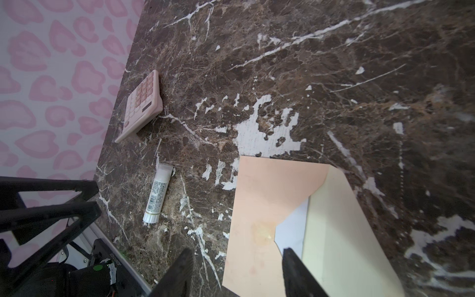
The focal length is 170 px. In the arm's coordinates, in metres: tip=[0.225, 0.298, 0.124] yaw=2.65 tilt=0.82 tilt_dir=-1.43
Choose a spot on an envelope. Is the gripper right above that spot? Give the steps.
Envelope: pixel (294, 196)
Spot straight below the gripper: (287, 211)
Error right in the image ≈ 0.008 m
Error up in the image ≈ 0.015 m
Image right, in the arm's axes = (cos(yaw), sin(yaw)) = (cos(2.65), sin(2.65)) = (-0.882, 0.472)
Image up, in the arm's axes = (-sin(yaw), cos(yaw)) = (-0.472, -0.882)
Move = error right × image right + error up × image up = 0.008 × (-0.882, 0.472) + 0.015 × (-0.472, -0.882) = (-0.014, -0.009) m
New position = tip + move = (0.225, 0.298) + (-0.014, -0.009) = (0.211, 0.289) m
Distance to move = √((-0.014)² + (-0.009)²) = 0.017 m
Lined up (within 0.02 m)? 0.017 < 0.02, so yes
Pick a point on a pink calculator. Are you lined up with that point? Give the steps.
Pink calculator: pixel (144, 103)
Spot straight below the gripper: (287, 211)
Error right in the image ≈ -0.291 m
Error up in the image ≈ 0.184 m
Image right, in the arm's axes = (cos(yaw), sin(yaw)) = (cos(2.65), sin(2.65)) = (-0.882, 0.472)
Image up, in the arm's axes = (-sin(yaw), cos(yaw)) = (-0.472, -0.882)
Move = error right × image right + error up × image up = -0.291 × (-0.882, 0.472) + 0.184 × (-0.472, -0.882) = (0.170, -0.300) m
New position = tip + move = (0.225, 0.298) + (0.170, -0.300) = (0.395, -0.002) m
Distance to move = √(0.170² + (-0.300)²) = 0.345 m
Lined up (within 0.02 m)? 0.345 ≥ 0.02, so no
